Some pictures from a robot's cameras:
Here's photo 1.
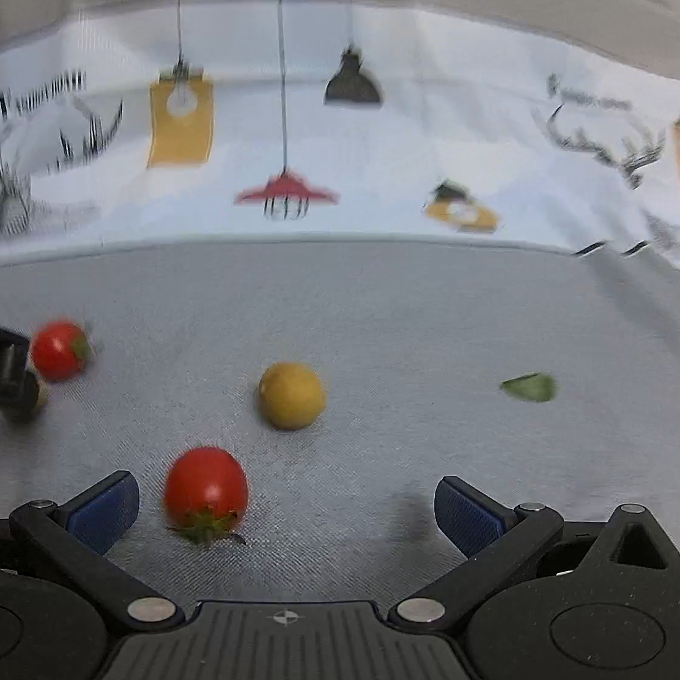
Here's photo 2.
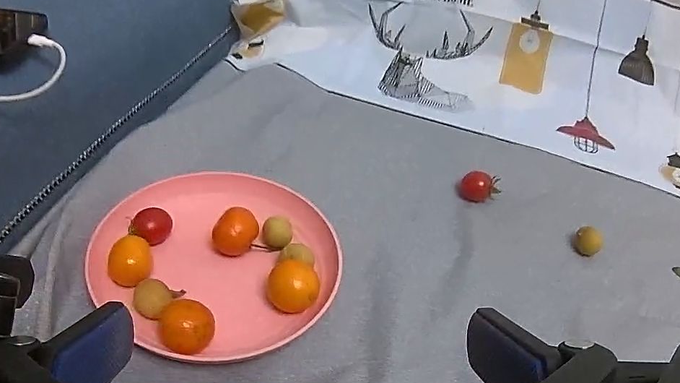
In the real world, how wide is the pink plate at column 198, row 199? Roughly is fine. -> The estimated width of the pink plate at column 198, row 199 is 199 mm.
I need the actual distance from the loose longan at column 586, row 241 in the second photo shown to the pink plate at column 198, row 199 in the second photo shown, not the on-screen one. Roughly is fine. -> In the real scene, the loose longan at column 586, row 241 in the second photo shown and the pink plate at column 198, row 199 in the second photo shown are separated by 363 mm, point to point.
